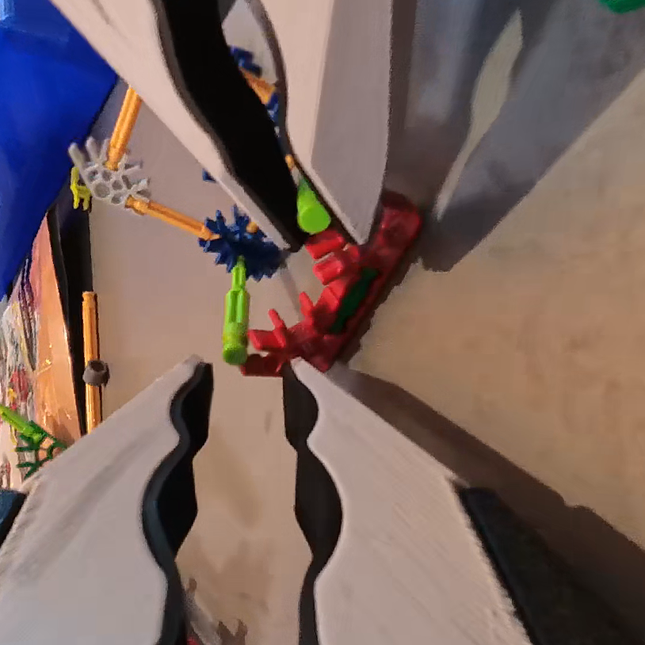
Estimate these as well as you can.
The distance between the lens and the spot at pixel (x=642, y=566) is 0.096m.
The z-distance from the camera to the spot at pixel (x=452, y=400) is 0.128m.
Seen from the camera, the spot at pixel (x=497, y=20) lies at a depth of 0.134m.
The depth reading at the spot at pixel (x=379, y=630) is 0.069m.
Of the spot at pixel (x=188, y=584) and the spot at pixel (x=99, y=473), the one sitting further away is the spot at pixel (x=188, y=584).
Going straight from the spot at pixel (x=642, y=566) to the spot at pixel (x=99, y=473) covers 0.083m.
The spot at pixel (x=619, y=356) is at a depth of 0.105m.
